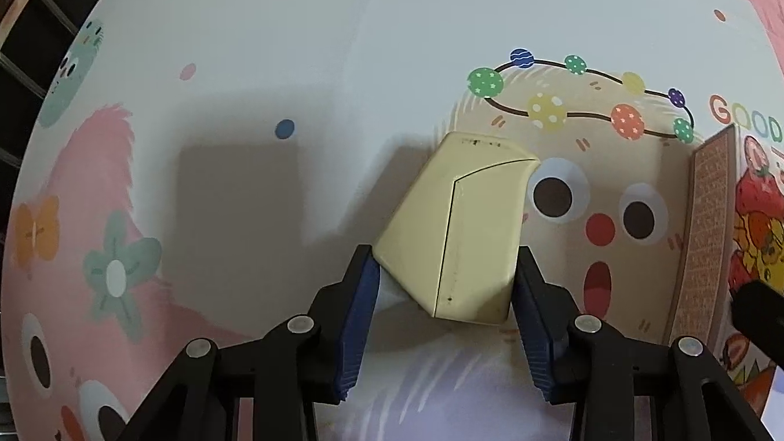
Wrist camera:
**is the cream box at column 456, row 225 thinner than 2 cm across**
nope

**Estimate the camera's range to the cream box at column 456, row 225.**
0.115 m

